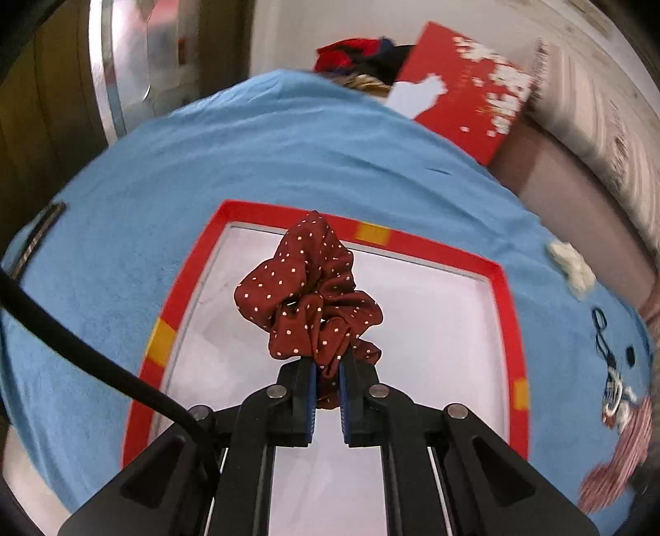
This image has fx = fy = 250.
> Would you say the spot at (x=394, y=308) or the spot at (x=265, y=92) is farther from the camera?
spot at (x=265, y=92)
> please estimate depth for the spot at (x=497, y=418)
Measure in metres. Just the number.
0.154
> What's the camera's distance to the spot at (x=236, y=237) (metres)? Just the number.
0.202
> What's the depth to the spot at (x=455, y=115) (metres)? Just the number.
0.365
